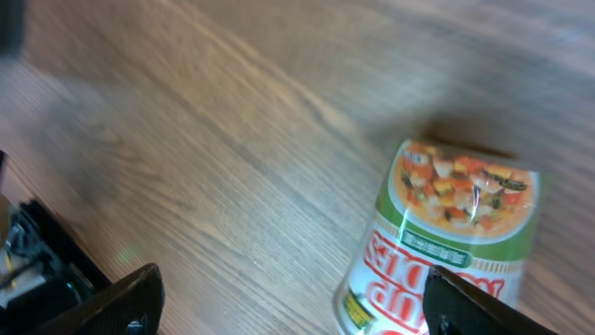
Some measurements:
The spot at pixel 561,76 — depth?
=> 0.169 m.
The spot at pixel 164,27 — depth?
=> 0.275 m.
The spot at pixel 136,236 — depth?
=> 0.371 m.
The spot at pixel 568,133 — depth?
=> 0.174 m.
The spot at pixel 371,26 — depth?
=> 0.203 m.
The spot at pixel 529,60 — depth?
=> 0.173 m.
